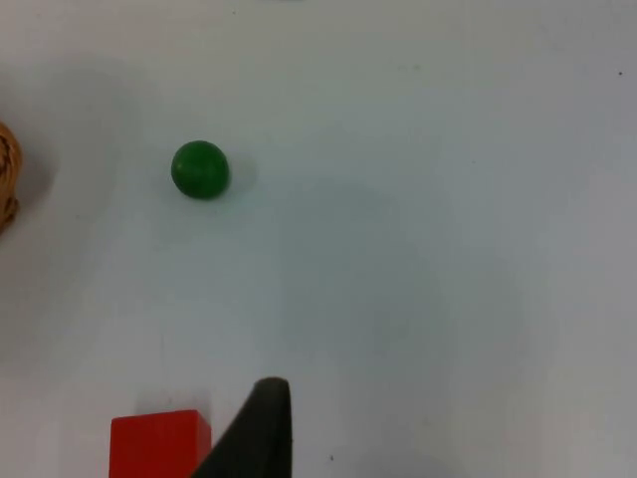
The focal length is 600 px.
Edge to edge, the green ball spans 43 mm.
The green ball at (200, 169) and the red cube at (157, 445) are 204 mm apart.
